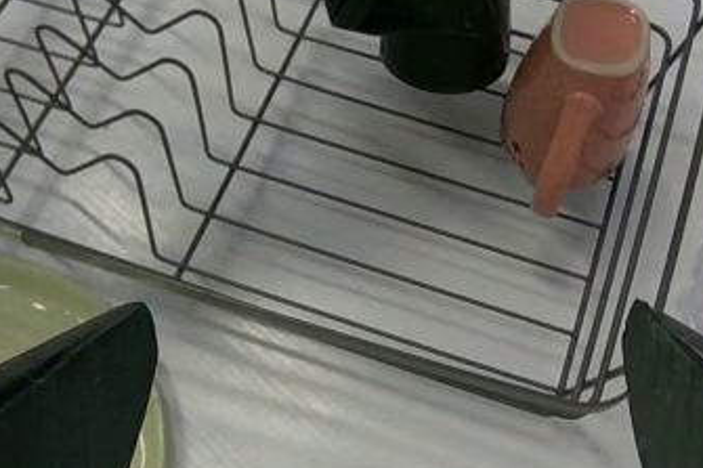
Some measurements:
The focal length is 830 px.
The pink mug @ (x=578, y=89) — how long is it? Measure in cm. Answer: Roughly 10.1 cm
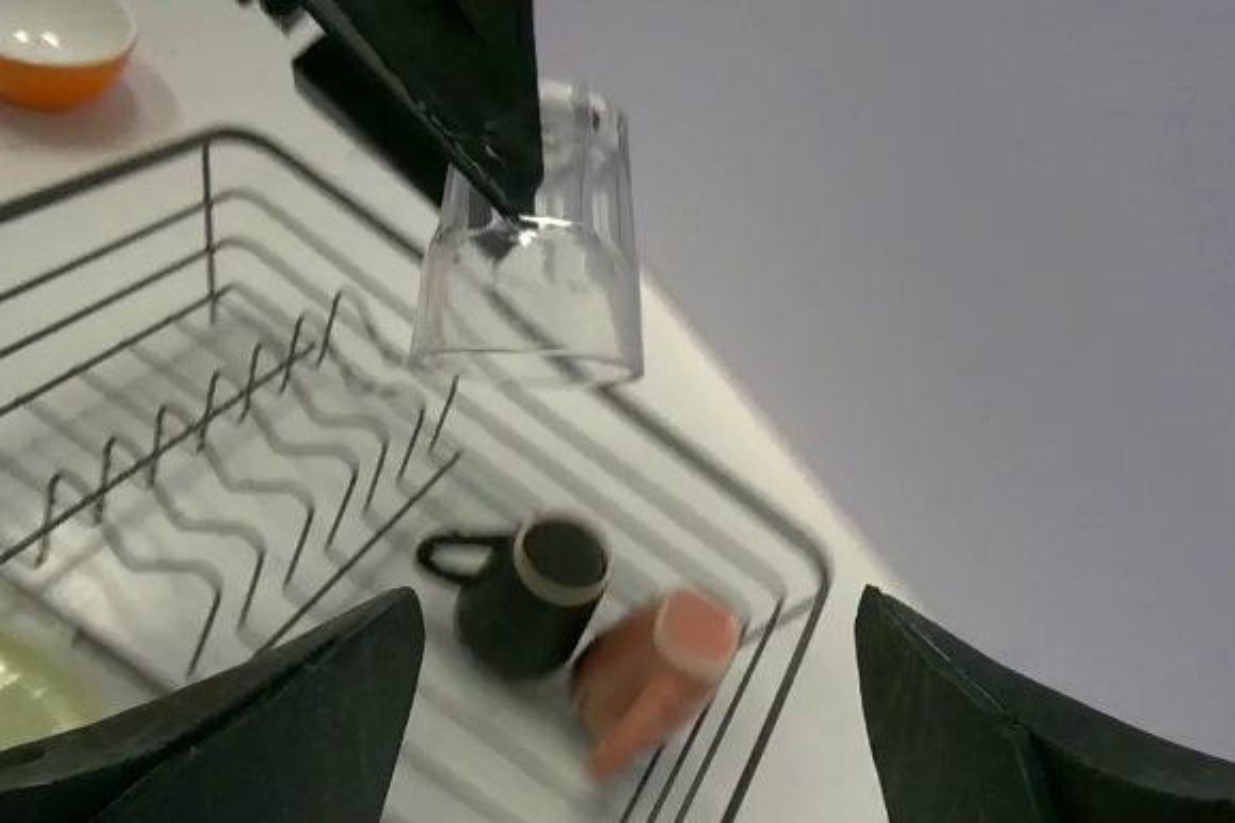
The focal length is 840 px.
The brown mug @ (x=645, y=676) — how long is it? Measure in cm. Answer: Roughly 9.6 cm
